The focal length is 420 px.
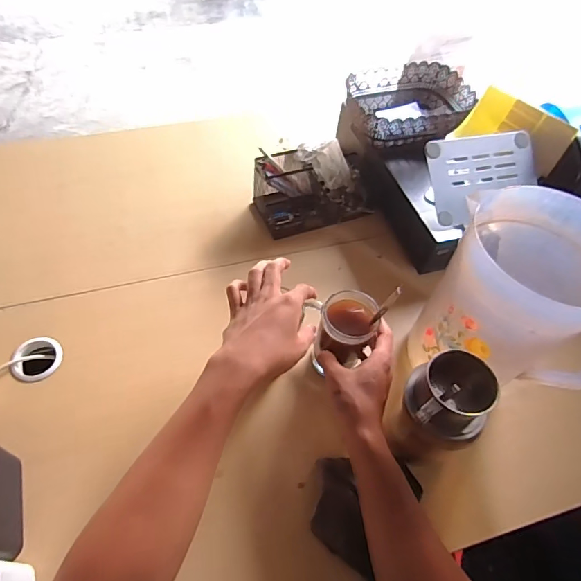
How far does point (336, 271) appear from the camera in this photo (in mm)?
701

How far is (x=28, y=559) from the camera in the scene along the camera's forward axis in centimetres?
42.8

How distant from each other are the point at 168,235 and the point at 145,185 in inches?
5.76

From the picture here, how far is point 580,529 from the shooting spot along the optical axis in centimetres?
117.3

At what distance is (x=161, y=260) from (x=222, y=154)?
271 mm

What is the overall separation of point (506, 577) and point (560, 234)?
125.1 cm

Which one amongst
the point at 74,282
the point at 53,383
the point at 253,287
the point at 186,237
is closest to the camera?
the point at 253,287

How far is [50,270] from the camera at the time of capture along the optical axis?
65.0 centimetres

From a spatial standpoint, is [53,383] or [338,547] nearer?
[338,547]

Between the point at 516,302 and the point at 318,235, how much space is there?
393 mm

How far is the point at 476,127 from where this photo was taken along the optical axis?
2.521 feet

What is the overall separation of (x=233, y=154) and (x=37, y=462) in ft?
2.033

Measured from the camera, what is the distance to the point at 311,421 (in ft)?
1.798

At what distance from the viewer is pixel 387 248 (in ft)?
2.422

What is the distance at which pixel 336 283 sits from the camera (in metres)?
0.684

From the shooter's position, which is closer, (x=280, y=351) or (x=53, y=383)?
(x=280, y=351)

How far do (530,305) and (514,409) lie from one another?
0.271 metres

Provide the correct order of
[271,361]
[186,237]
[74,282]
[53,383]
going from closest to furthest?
1. [271,361]
2. [53,383]
3. [74,282]
4. [186,237]

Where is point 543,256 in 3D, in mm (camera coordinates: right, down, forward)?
(305, -39, 529)

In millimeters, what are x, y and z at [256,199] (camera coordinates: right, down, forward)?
(-64, -162, 768)

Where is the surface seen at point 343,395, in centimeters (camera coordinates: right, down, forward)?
(5.8, 11.8, 46.7)

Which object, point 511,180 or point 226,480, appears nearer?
point 226,480

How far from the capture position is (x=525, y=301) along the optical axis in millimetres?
399
